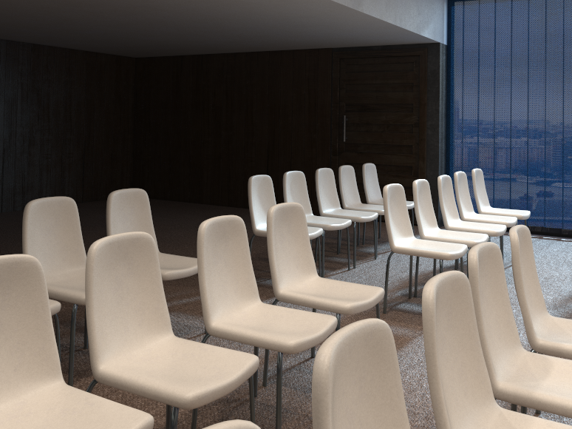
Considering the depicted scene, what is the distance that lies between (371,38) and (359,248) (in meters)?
2.75

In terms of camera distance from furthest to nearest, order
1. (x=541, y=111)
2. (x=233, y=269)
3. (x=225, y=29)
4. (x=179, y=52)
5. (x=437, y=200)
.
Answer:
(x=179, y=52) → (x=437, y=200) → (x=541, y=111) → (x=225, y=29) → (x=233, y=269)

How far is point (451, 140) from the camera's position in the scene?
28.7 ft

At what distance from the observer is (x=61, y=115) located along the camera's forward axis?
9877mm

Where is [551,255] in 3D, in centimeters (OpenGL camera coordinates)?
(281, -41, -714)

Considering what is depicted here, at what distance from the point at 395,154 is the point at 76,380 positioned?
6.29 meters

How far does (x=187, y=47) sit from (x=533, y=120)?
16.3 feet

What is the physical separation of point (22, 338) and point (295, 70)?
25.8ft

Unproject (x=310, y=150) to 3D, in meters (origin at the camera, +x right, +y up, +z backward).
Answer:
(0.36, 0.94, -9.58)

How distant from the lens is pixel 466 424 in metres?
2.00

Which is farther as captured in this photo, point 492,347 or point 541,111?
point 541,111

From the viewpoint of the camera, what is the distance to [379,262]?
6.56 meters

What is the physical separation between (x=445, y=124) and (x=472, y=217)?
2.62m

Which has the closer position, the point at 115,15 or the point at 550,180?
the point at 115,15

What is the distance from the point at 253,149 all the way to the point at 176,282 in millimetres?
4802

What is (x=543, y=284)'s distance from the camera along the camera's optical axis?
5.84 metres

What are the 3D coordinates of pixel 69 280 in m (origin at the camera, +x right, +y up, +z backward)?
(-1.19, -0.36, -3.63)

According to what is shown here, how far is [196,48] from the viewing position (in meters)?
9.55

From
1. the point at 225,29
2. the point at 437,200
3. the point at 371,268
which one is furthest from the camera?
the point at 437,200

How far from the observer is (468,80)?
854 cm

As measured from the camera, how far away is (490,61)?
27.5ft

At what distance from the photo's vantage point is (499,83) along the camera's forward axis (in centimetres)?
834

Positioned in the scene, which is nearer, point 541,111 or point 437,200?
point 541,111
